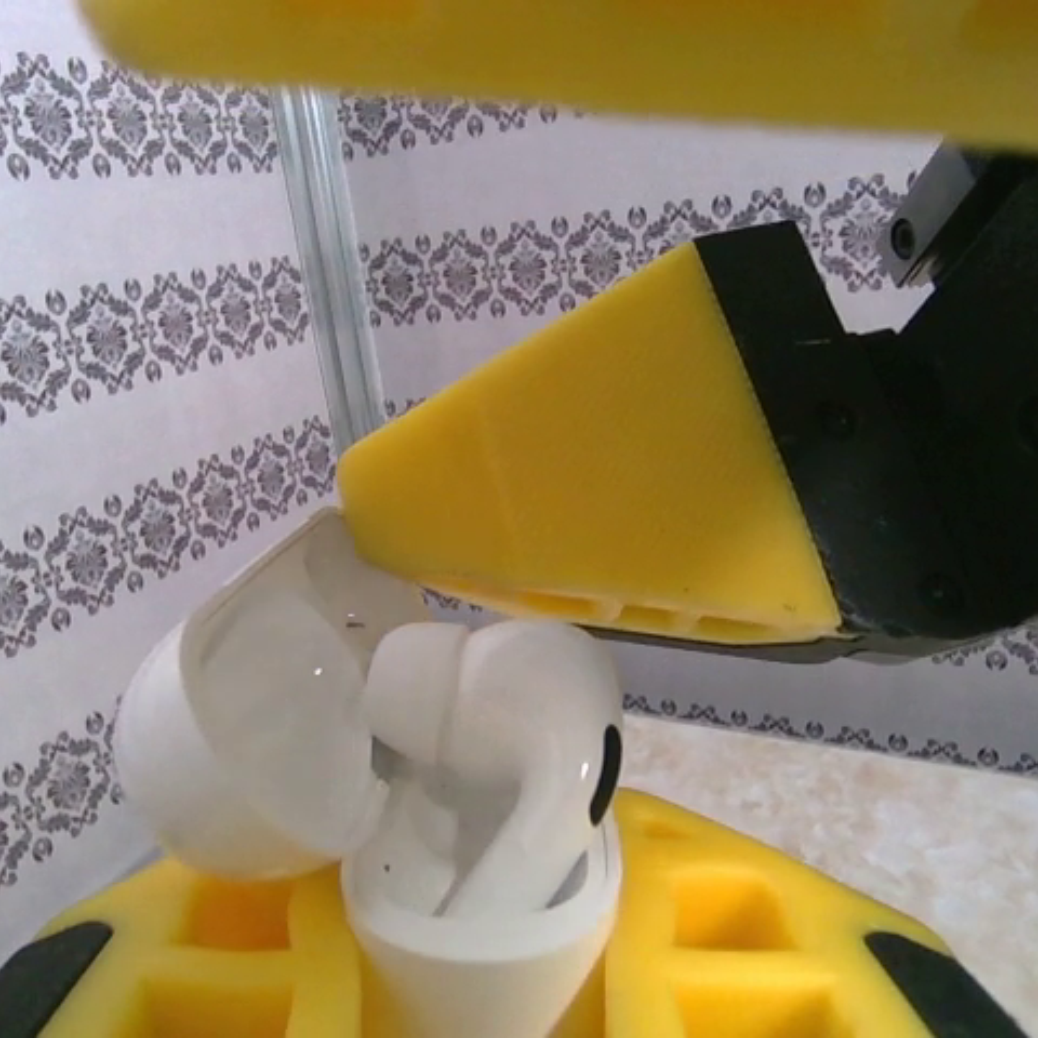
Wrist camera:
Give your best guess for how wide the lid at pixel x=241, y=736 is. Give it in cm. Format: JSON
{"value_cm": 2.5}
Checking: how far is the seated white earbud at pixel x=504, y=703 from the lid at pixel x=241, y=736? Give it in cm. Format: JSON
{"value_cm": 2.4}
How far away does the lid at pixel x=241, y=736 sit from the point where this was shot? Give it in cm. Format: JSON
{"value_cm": 7.5}
